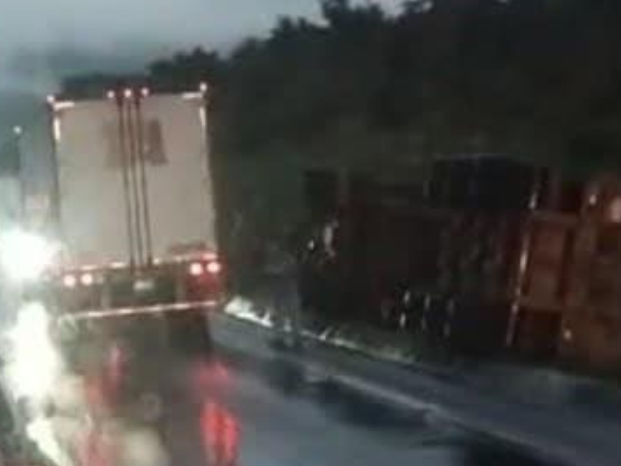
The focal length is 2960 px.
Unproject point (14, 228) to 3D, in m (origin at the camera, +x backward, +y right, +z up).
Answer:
(-46.86, -4.67, 0.07)

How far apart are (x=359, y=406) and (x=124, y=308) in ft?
38.3

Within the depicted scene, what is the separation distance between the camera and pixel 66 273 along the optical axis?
39099 mm

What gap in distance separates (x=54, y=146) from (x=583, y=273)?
1181 cm

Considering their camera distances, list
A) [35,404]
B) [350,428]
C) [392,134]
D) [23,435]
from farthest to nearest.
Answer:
[392,134] → [350,428] → [35,404] → [23,435]

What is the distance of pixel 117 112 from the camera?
38.7 m

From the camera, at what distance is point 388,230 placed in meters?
39.1

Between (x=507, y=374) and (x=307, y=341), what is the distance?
1005 cm

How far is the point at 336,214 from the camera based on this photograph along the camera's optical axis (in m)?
41.8

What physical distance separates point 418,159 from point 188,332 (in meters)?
23.2

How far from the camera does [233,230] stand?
197 ft

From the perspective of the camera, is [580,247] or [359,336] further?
[359,336]

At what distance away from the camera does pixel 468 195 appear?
33.9 m

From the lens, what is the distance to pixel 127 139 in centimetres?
3899

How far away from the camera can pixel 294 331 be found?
4077 cm

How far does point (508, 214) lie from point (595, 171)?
1262 cm

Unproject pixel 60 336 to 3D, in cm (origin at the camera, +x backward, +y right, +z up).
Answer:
(-4167, -352, -146)

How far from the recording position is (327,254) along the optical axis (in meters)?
42.1

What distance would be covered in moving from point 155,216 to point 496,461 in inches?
707

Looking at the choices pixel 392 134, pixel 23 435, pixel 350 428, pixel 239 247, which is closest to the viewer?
pixel 23 435

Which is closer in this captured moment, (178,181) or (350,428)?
(350,428)

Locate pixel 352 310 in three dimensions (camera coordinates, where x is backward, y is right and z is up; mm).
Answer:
(-40496, 572, -1061)

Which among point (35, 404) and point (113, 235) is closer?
point (35, 404)
